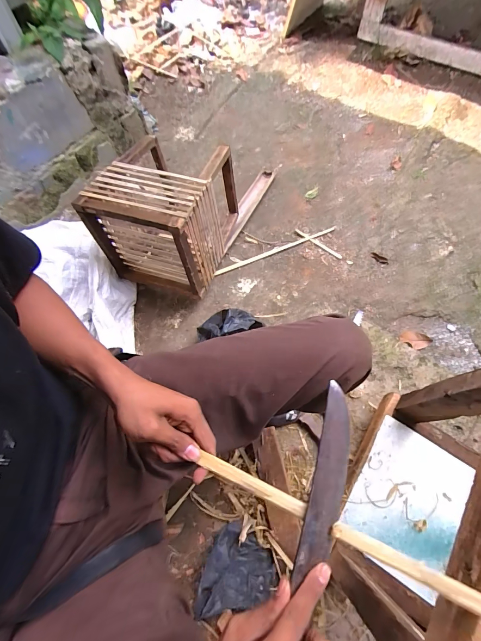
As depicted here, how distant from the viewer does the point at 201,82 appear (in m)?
1.440

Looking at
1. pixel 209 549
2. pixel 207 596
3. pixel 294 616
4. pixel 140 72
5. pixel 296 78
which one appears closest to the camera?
pixel 294 616

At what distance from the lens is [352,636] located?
2.175 feet

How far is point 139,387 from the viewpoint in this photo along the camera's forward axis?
0.344 m

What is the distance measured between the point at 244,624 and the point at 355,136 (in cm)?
163.5

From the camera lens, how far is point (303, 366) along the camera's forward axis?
0.428 m

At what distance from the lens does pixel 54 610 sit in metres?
0.363

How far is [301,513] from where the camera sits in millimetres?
308

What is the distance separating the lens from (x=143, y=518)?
17.78 inches

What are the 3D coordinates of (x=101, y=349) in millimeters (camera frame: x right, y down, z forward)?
(-166, 35, 371)

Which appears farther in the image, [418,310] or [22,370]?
[418,310]

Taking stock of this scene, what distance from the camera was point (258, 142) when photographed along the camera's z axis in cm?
129.9

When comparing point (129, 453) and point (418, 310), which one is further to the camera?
point (418, 310)

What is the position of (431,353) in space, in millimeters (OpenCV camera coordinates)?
(593, 104, 967)

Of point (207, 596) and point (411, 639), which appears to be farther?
point (207, 596)

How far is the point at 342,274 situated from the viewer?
1.063 meters

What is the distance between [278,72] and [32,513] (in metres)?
1.935

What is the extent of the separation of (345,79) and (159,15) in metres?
0.933

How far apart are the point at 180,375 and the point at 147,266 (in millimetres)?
609

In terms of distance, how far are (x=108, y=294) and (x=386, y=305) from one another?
880 millimetres

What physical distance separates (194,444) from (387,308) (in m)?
0.882

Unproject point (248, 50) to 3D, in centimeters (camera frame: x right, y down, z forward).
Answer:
(4.2, -135.5, 155.8)

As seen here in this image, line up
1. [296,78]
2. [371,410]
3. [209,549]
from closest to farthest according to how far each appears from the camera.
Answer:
[209,549] → [371,410] → [296,78]
